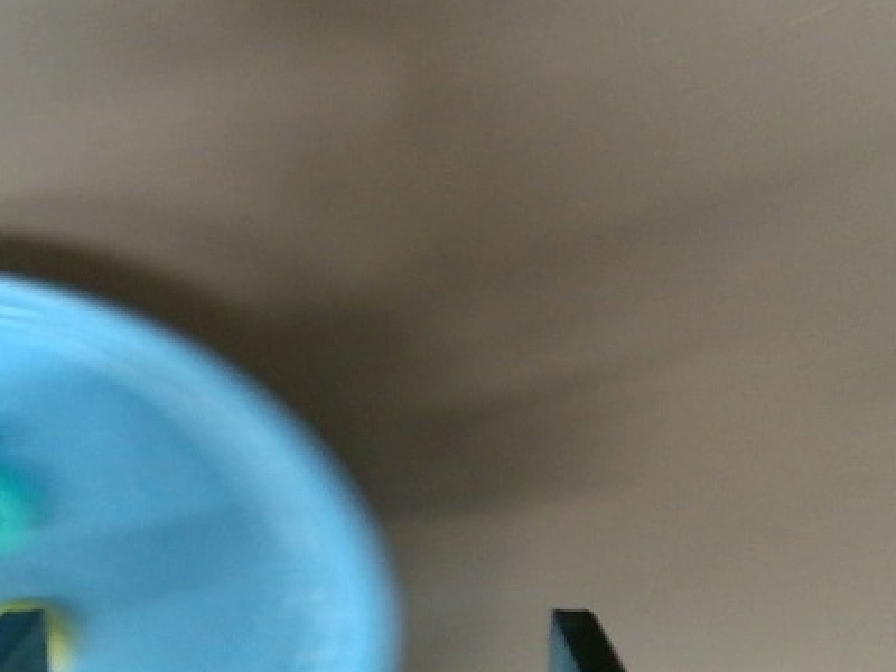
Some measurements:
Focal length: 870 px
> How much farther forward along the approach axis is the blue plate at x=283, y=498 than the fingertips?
36 mm.
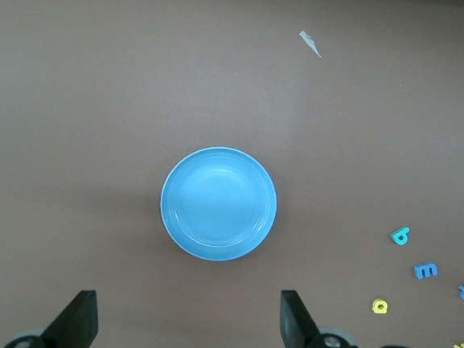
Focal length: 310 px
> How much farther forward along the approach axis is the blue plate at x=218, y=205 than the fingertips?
385 mm.
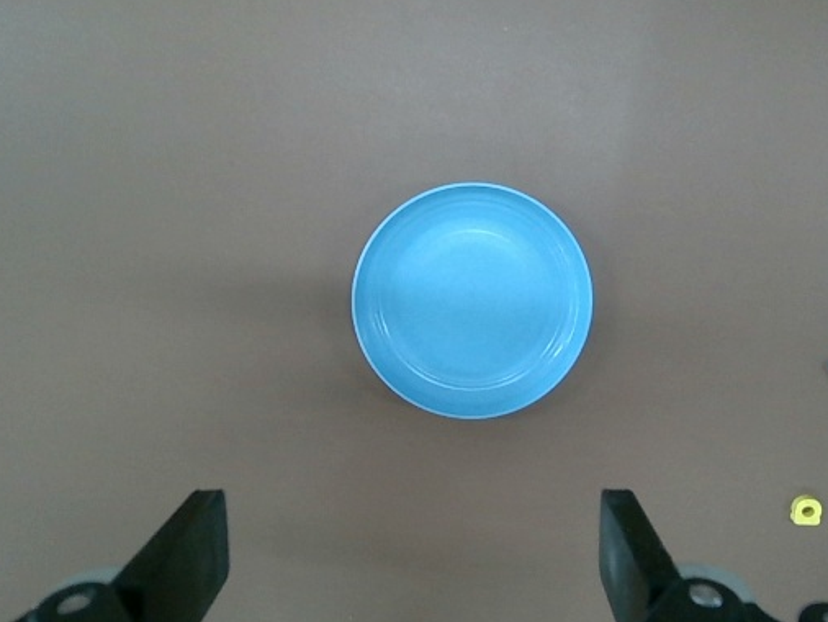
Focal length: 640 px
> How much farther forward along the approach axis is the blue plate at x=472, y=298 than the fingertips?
376 mm.
